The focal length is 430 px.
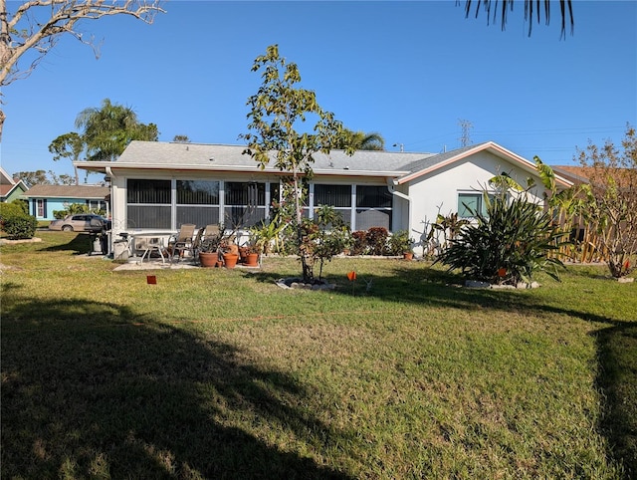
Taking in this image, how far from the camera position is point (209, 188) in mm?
15453

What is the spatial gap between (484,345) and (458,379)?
1369 mm

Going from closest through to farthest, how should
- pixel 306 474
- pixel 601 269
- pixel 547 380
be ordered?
1. pixel 306 474
2. pixel 547 380
3. pixel 601 269

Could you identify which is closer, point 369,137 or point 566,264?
point 566,264

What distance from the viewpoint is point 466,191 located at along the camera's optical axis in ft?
52.9

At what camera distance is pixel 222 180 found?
15.4 meters

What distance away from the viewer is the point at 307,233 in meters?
9.26

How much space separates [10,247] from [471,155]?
64.0 feet

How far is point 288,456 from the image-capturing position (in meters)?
3.02

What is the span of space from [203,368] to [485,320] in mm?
4544

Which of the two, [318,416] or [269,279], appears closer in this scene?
[318,416]

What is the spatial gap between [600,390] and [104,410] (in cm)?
461

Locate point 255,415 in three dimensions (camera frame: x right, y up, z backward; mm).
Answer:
(-527, -1465, -3561)

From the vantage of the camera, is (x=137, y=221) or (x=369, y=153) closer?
(x=137, y=221)

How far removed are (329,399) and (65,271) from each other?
32.0 feet

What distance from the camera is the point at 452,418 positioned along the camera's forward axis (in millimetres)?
3584

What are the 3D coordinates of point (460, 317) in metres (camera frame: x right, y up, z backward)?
(2.33, -1.27, -7.02)

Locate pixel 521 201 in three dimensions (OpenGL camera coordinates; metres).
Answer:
(4.81, 0.91, -10.15)

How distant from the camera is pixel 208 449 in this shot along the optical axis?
10.1ft

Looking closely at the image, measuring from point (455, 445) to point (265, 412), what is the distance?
1534 millimetres

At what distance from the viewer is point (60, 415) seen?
348 centimetres

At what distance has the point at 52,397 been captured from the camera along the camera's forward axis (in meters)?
3.79

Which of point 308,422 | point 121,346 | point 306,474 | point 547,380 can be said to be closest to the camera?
point 306,474
